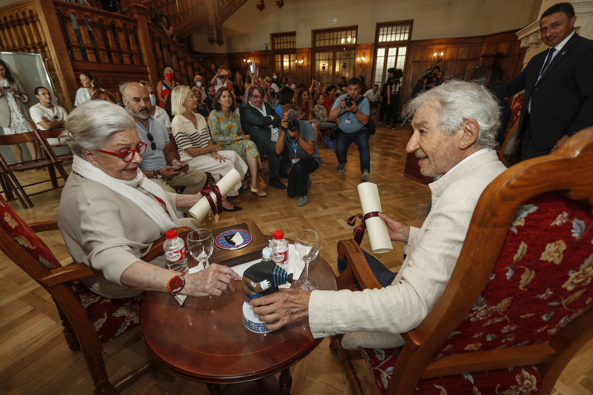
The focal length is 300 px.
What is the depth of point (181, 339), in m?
0.821
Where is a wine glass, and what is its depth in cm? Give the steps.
Location: (307, 255)
Endpoints: (307, 229), (307, 290)
Size in the image = 290 - 229 = 61 px
Real size: about 19.8 cm
Distance from the camera = focal length * real size / size in the image = 300 * 19.8 / 61 = 97.4 cm
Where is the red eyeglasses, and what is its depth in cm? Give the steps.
Location: (128, 152)
Endpoints: (95, 150), (146, 150)
Size in the image = 146 - 95 = 51 px
Real size: about 18.8 cm
Distance from the camera = focal length * real size / size in the image = 300 * 18.8 / 51 = 110.6 cm
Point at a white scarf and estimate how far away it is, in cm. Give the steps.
Location: (132, 192)
Endpoints: (74, 158), (178, 221)
Size in the image = sqrt((178 - 74)^2 + (221 - 158)^2) = 122 px
Real size: about 46.3 cm
Distance from the camera = focal length * real size / size in the image = 300 * 46.3 / 122 = 113.9 cm
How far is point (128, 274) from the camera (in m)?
0.904
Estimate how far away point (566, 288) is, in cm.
59.3
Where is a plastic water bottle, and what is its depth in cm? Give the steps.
Location: (175, 252)
Endpoints: (170, 230), (180, 271)
Size in the image = sqrt((180 - 170)^2 + (271 - 230)^2) = 42 px
Real size: about 14.3 cm
Distance from the camera = focal length * real size / size in the image = 300 * 14.3 / 42 = 102.1 cm
